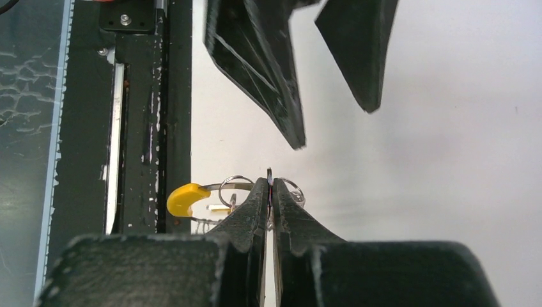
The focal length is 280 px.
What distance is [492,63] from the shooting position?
1.521 ft

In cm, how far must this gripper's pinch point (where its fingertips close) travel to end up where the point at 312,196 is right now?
23.5

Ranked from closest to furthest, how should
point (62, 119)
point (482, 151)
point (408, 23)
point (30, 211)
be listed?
point (30, 211), point (62, 119), point (482, 151), point (408, 23)

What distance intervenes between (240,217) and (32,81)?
1.328ft

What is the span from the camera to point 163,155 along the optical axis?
35.9cm

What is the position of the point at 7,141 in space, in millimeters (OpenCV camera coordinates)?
(-321, -15, 328)

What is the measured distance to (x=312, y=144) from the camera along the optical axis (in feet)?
1.27

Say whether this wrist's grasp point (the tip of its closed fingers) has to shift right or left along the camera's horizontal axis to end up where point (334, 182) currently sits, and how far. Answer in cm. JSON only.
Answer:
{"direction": "right", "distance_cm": 8.7}

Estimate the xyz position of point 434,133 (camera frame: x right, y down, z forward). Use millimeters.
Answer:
(248, -30, 421)

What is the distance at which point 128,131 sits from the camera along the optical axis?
35.3cm

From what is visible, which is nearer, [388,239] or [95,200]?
[95,200]

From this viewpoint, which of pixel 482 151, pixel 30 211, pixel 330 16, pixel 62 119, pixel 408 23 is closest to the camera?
pixel 330 16

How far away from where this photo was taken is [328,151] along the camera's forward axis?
0.39 m

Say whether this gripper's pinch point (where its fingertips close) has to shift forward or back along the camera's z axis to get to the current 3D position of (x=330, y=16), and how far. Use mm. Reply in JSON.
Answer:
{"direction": "forward", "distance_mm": 33}

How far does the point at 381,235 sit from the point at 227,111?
0.895 feet

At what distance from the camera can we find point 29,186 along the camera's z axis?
12.68 inches

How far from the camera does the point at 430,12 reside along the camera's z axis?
1.528 feet

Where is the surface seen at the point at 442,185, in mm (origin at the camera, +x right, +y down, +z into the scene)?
(251, 48, 406)

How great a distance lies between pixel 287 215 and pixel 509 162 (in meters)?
0.50

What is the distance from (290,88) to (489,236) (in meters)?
0.43

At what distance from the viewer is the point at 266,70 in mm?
148

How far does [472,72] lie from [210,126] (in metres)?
0.44

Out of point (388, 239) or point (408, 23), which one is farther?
point (408, 23)

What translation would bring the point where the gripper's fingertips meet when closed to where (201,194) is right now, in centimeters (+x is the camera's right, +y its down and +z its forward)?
(-4.5, 0.9, 2.9)

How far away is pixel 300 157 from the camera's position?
1.254 feet

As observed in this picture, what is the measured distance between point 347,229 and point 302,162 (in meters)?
0.11
